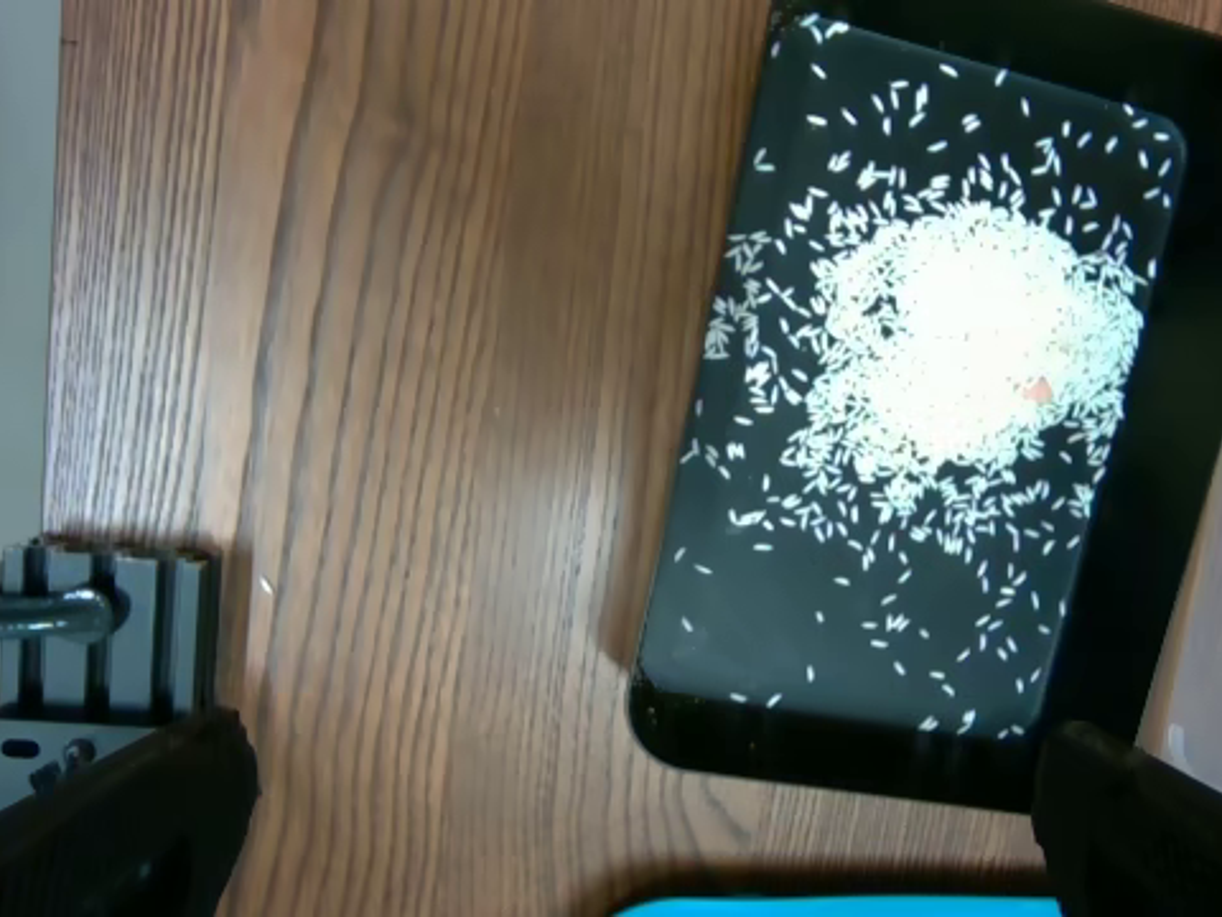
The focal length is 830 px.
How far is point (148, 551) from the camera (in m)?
0.271
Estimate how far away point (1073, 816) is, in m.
0.088
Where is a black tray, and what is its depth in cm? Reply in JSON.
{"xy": [772, 699], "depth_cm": 31.6}
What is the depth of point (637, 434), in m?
0.298
